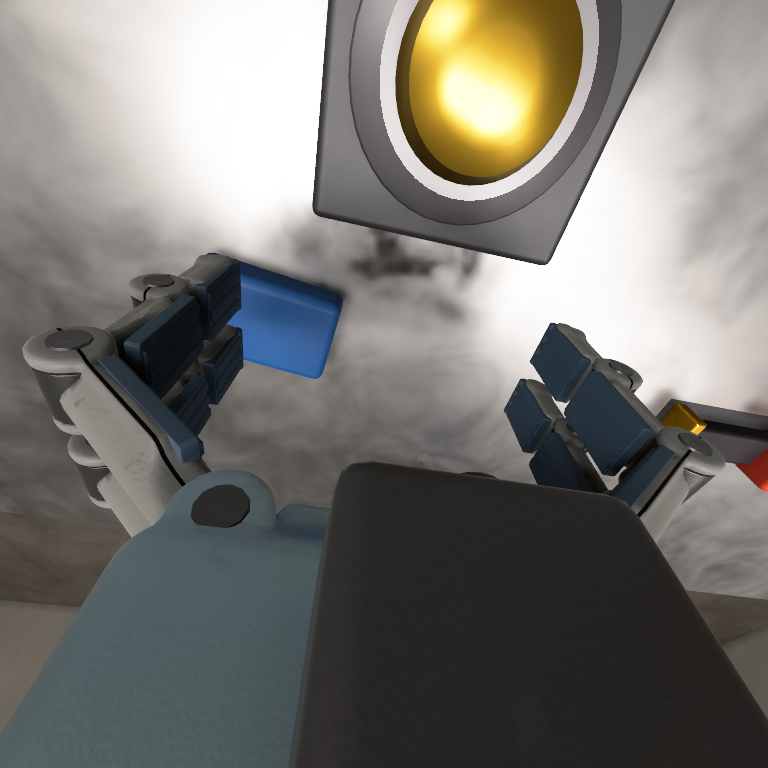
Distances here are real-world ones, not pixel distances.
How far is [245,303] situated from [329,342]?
0.151 feet

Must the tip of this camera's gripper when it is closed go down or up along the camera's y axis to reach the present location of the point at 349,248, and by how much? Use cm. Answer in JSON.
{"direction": "up", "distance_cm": 5.3}

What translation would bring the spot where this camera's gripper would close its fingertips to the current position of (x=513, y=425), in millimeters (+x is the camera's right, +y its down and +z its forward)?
(55, 35, 8)

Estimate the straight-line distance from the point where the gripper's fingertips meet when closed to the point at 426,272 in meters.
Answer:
0.063

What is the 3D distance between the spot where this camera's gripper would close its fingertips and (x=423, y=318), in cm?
6.4

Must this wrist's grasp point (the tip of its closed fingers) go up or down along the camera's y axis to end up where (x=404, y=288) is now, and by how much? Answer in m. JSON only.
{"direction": "up", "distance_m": 0.036}

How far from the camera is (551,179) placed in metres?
0.152

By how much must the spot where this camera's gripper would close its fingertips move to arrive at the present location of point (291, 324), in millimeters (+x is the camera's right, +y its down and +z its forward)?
(-51, -14, 36)

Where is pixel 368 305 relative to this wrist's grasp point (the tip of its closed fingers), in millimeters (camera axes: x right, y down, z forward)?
(-11, -28, 53)

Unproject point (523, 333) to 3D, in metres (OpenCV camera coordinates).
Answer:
(0.083, -0.030, 0.211)

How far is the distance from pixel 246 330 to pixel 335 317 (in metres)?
0.048

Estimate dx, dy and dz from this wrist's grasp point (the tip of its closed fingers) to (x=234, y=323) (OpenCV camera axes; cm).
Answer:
(-8.0, -1.5, 3.6)

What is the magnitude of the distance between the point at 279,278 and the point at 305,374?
5.4 centimetres

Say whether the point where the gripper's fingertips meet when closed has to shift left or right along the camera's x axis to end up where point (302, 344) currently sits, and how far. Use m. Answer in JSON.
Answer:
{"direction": "left", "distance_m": 0.046}

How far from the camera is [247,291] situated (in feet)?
0.572

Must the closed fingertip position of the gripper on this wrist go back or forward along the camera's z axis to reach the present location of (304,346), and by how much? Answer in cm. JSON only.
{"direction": "forward", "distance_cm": 4.4}

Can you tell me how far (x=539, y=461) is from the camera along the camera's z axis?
13.5cm

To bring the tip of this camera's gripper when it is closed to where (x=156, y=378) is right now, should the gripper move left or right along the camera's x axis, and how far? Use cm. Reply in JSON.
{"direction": "left", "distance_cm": 5.8}

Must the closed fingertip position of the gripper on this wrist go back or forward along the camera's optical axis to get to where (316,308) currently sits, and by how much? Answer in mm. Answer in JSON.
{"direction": "forward", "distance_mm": 31}

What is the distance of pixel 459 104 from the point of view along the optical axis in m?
0.117
